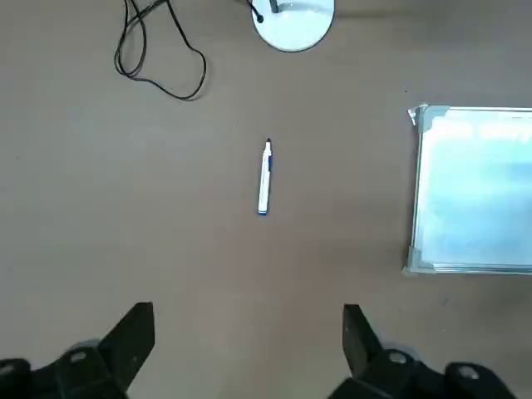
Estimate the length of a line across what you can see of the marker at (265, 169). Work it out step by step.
True size ≈ 13.9 cm
Endpoints: (262, 215), (268, 138)
Size in pixels = √((268 − 262)² + (215 − 138)²) = 77 px
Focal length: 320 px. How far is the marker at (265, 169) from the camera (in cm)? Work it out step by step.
Distance from the camera = focal length × true size ÷ size in pixels = 320 × 13.9 ÷ 77 = 57.8 cm
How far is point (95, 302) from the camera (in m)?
0.623
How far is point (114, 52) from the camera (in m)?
0.570
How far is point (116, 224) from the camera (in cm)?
60.5
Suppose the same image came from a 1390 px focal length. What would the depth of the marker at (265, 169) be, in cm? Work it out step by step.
Distance from the camera = focal length × true size ÷ size in pixels = 1390 × 13.9 ÷ 77 = 250.9 cm
